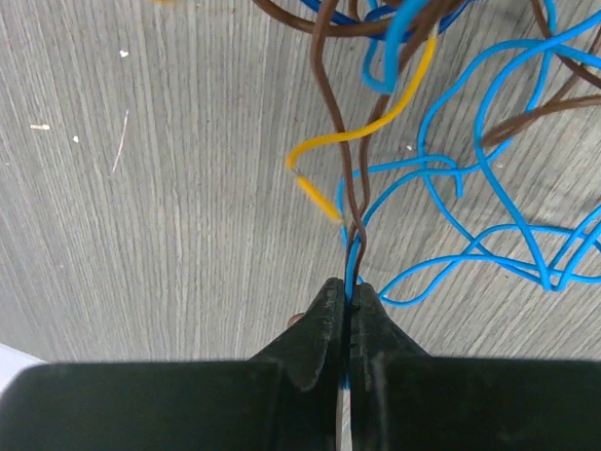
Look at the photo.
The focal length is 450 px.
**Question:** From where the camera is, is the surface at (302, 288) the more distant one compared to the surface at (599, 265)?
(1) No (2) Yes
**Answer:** 2

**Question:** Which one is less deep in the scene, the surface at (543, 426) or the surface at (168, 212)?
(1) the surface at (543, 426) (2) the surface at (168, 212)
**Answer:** 1

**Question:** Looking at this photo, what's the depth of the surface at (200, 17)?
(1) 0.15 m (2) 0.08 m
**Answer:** 1

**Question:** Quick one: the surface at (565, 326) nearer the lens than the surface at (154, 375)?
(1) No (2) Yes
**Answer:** 1

